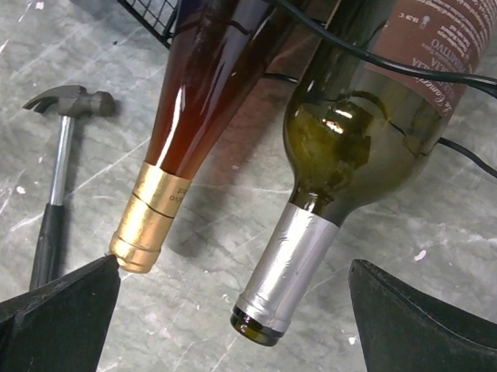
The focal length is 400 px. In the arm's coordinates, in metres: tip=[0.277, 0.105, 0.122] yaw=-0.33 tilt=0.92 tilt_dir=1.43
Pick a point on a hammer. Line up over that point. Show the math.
Hammer: at (79, 104)
Spot straight below the gripper: (258, 257)
Offset right in the picture ≈ -0.138 m
Offset up in the picture ≈ 0.100 m
Picture right, in the arm's axes = (cos(yaw), sin(yaw)) = (cos(-0.33), sin(-0.33)) = (0.946, -0.324)
Picture up, in the arm's axes = (-sin(yaw), cos(yaw)) = (0.324, 0.946)
Move = offset right × picture right + offset up × picture up = -0.138 × (0.946, -0.324) + 0.100 × (0.324, 0.946) = (-0.098, 0.139) m
Target = tip + move = (0.277, 0.105) + (-0.098, 0.139) = (0.179, 0.244) m
Length of the move = √((-0.098)² + 0.139²) = 0.170 m
Lined up already (within 0.02 m)? 0.170 ≥ 0.02, so no
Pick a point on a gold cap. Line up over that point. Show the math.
Gold cap: at (160, 189)
Spot straight below the gripper: (258, 257)
Offset right in the picture ≈ -0.058 m
Offset up in the picture ≈ 0.035 m
Picture right, in the arm's axes = (cos(yaw), sin(yaw)) = (cos(-0.33), sin(-0.33)) = (0.946, -0.324)
Picture up, in the arm's axes = (-sin(yaw), cos(yaw)) = (0.324, 0.946)
Move = offset right × picture right + offset up × picture up = -0.058 × (0.946, -0.324) + 0.035 × (0.324, 0.946) = (-0.044, 0.052) m
Target = tip + move = (0.277, 0.105) + (-0.044, 0.052) = (0.233, 0.157) m
Length of the move = √((-0.044)² + 0.052²) = 0.068 m
Lined up already (within 0.02 m)? 0.068 ≥ 0.02, so no
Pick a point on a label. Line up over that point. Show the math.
Label: at (437, 32)
Spot straight below the gripper: (258, 257)
Offset right in the picture ≈ 0.080 m
Offset up in the picture ≈ 0.096 m
Picture right, in the arm's axes = (cos(yaw), sin(yaw)) = (cos(-0.33), sin(-0.33)) = (0.946, -0.324)
Picture up, in the arm's axes = (-sin(yaw), cos(yaw)) = (0.324, 0.946)
Move = offset right × picture right + offset up × picture up = 0.080 × (0.946, -0.324) + 0.096 × (0.324, 0.946) = (0.107, 0.065) m
Target = tip + move = (0.277, 0.105) + (0.107, 0.065) = (0.384, 0.170) m
Length of the move = √(0.107² + 0.065²) = 0.125 m
Lined up already (within 0.02 m)? 0.125 ≥ 0.02, so no
